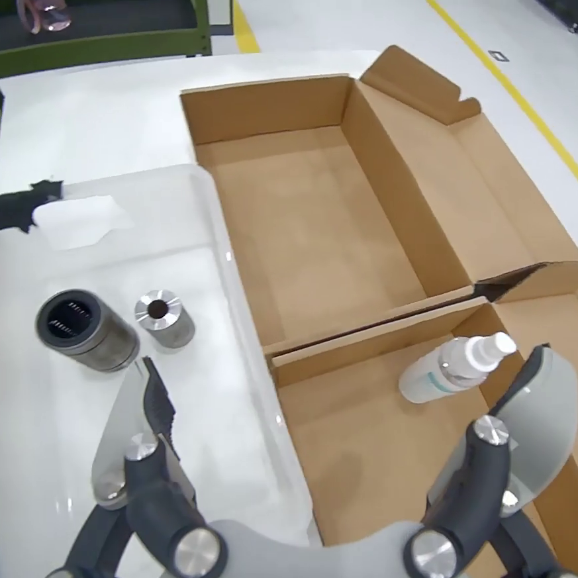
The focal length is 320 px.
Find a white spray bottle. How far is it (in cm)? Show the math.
Position in the image: (447, 374)
Edge pixels: (444, 342), (468, 389)
Size in the image = sqrt((468 - 444)^2 + (389 - 342)^2) = 53 px
Real size ≈ 4.0 cm
Distance from the camera = focal length * real size / size in the image = 320 * 4.0 / 53 = 24.2 cm
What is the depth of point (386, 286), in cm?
36.3
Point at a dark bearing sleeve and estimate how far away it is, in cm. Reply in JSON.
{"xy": [87, 332], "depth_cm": 23.6}
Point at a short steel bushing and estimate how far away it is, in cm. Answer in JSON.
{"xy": [160, 318], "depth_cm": 26.7}
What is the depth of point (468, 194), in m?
0.398
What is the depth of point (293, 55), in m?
0.490
